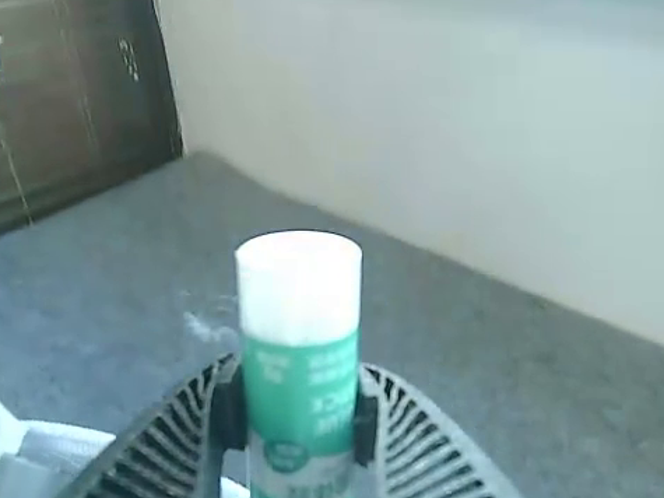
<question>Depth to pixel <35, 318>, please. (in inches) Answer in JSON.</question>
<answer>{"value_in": 20.6}</answer>
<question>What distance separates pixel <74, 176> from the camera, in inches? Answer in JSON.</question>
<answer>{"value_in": 27.2}</answer>
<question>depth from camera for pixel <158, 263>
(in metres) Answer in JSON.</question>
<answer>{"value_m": 0.584}</answer>
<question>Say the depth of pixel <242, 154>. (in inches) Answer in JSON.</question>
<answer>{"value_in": 28.5}</answer>
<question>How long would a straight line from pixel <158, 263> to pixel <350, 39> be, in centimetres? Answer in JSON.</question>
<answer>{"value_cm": 26.5}</answer>
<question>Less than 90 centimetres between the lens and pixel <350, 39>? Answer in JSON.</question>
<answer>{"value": true}</answer>
